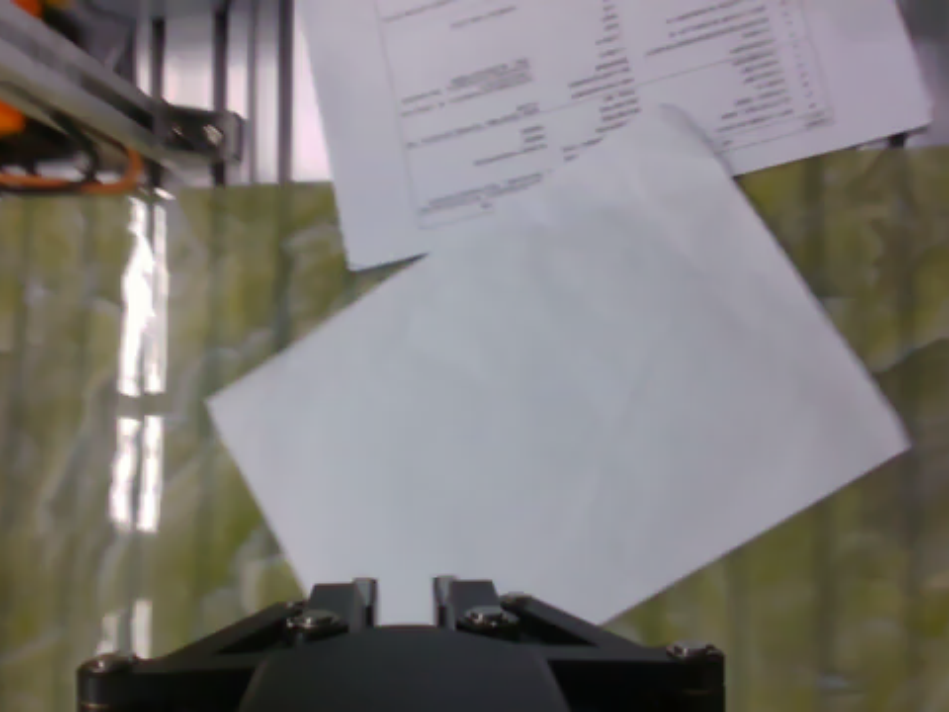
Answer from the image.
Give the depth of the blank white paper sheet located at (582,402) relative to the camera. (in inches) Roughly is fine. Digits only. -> 18
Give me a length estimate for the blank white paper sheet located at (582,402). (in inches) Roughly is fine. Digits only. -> 12
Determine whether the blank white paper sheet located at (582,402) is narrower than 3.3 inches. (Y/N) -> N
